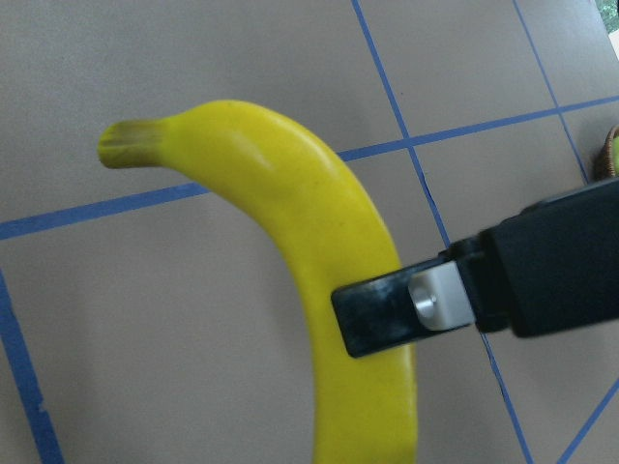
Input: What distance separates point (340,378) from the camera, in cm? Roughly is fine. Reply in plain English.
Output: Seen from the camera, point (340,378) lies at a depth of 15 cm.
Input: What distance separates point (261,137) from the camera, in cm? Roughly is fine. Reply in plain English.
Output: Seen from the camera, point (261,137) lies at a depth of 15 cm.
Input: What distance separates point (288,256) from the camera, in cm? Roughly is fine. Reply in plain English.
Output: Seen from the camera, point (288,256) lies at a depth of 16 cm.
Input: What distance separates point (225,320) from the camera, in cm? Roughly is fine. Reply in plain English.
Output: Seen from the camera, point (225,320) lies at a depth of 32 cm.
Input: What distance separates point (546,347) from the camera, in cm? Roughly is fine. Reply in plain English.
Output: Seen from the camera, point (546,347) lies at a depth of 54 cm.
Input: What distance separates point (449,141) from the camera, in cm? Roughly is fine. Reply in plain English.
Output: Seen from the camera, point (449,141) lies at a depth of 53 cm.
